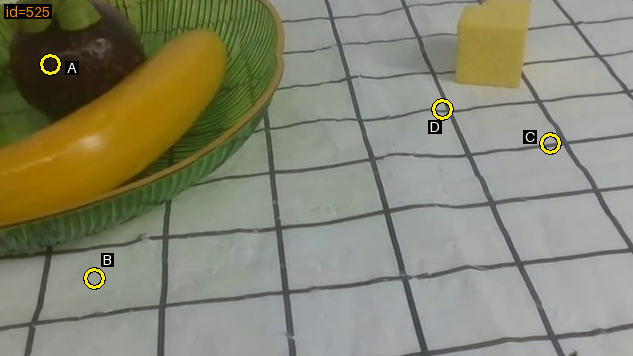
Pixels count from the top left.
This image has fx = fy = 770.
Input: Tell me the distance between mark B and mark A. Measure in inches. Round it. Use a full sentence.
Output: As the crow flies, mark B to mark A is 5 inches.
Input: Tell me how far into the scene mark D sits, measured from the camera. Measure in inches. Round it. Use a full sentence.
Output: Mark D appears at a camera distance of 16 inches.
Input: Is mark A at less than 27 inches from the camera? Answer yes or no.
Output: Yes
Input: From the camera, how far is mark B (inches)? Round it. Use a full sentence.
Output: Along the camera's viewing axis, mark B is 12 inches out.
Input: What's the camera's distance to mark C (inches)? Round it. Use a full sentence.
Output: In this image, the depth of mark C is roughly 15 inches.
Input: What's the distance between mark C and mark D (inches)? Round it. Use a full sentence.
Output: Taking depth into account, mark C and mark D are 2 inches apart.
